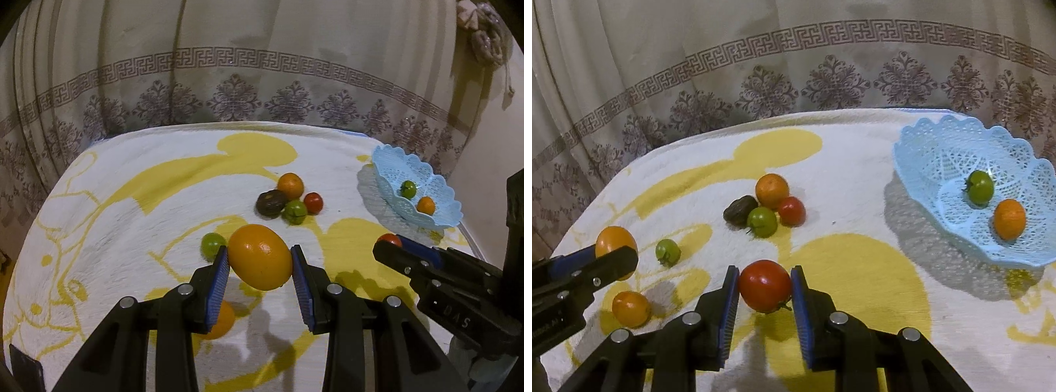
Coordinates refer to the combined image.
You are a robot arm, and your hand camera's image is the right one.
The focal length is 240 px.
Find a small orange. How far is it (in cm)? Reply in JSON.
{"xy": [631, 308], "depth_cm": 18.6}
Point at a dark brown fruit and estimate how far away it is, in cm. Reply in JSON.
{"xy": [739, 210], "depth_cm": 25.2}
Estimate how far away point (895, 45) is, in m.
0.33
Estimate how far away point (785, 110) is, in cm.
49.8
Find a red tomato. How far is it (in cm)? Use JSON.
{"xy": [764, 285], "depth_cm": 11.2}
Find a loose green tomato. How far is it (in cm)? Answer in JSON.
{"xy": [667, 252], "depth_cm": 24.0}
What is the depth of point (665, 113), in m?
0.53
